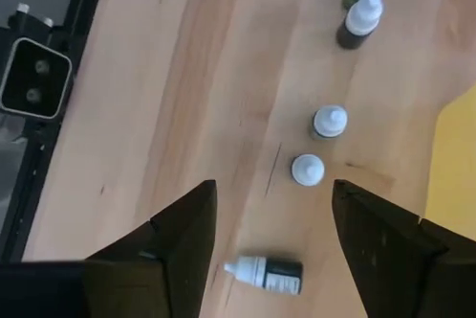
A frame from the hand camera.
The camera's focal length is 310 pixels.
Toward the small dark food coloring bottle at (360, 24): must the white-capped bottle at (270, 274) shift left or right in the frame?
Right.

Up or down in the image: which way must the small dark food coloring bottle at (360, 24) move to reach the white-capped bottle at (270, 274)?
Down.

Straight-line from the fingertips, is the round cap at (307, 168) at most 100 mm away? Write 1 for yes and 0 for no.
1

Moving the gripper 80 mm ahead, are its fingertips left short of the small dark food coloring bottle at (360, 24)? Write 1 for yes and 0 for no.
1

